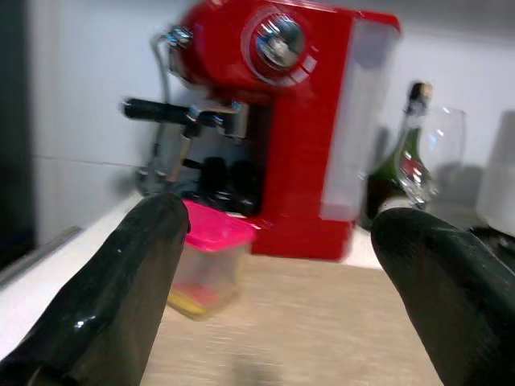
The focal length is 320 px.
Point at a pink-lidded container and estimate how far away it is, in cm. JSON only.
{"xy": [219, 239], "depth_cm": 23.8}
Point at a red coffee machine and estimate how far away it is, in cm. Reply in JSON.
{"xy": [298, 67], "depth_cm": 33.9}
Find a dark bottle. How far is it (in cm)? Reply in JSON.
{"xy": [385, 193], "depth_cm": 50.3}
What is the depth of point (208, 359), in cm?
20.9
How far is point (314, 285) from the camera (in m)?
0.328
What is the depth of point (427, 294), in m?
0.075
